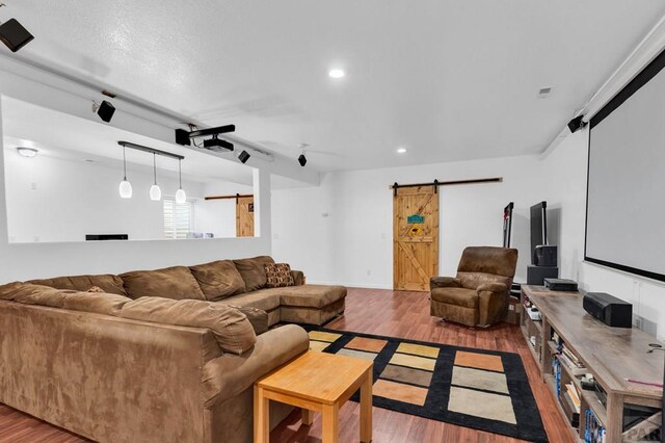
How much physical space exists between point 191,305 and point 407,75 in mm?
2408

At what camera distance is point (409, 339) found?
373cm

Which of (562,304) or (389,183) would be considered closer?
(562,304)

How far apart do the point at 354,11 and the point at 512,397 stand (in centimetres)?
293

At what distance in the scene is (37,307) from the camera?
2.03m

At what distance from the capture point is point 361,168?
703 cm

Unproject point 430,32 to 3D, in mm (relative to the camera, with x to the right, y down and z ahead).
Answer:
(648, -1245, 2109)

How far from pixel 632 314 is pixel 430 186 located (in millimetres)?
4486

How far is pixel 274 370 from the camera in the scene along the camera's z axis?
1.79 meters

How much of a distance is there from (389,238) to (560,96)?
4.19 meters

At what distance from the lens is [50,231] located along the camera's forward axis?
17.1ft

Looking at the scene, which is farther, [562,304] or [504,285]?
[504,285]

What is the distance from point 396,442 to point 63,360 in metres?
2.07

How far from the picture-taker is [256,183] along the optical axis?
538 cm

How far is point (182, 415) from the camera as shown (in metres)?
1.58

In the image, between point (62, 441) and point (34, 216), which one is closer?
point (62, 441)

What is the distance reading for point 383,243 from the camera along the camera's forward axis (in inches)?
273

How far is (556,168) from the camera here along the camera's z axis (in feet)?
15.6

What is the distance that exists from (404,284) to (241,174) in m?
4.03

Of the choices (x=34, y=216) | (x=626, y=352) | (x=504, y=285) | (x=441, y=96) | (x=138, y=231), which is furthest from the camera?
(x=138, y=231)

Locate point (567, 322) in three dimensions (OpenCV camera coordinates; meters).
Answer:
(1.72, 0.74, 2.34)

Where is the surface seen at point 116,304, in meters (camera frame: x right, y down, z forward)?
(-1.23, 0.47, 1.83)

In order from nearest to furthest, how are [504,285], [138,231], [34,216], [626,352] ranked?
[626,352] < [504,285] < [34,216] < [138,231]
